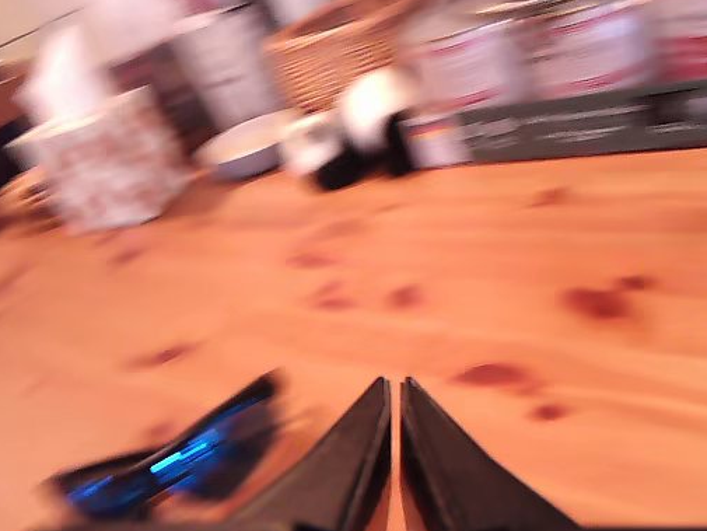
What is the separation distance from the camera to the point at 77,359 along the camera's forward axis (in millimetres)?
539

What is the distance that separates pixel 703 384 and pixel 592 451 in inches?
2.56

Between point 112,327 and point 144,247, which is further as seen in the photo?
point 144,247

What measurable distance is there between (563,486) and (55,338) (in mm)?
473

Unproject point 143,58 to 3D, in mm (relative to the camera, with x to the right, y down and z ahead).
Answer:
(-288, -285, 891)

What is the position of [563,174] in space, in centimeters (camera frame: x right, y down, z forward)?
(17.1, -7.4, 50.9)

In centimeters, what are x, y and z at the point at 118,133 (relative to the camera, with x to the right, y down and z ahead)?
(-25.5, -14.3, 70.5)

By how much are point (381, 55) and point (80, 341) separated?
40.4 cm

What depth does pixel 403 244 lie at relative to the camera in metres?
0.508

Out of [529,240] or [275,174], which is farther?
[275,174]

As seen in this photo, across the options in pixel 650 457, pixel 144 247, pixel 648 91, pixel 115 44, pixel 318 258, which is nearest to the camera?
pixel 650 457

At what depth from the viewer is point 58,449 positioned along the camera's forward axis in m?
0.447

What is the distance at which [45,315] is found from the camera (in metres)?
0.634

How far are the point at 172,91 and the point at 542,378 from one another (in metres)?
0.732

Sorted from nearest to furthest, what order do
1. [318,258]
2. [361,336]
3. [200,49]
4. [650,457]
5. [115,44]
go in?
1. [650,457]
2. [361,336]
3. [318,258]
4. [200,49]
5. [115,44]

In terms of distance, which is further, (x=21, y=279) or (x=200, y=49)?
(x=200, y=49)

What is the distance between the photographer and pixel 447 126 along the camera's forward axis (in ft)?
1.849

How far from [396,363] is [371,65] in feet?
1.285

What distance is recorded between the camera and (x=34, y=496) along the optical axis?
0.412 metres

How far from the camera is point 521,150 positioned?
54.3cm

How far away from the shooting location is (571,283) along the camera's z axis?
39.4cm

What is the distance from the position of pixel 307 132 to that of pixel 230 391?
315 millimetres

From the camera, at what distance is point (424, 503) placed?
95 millimetres
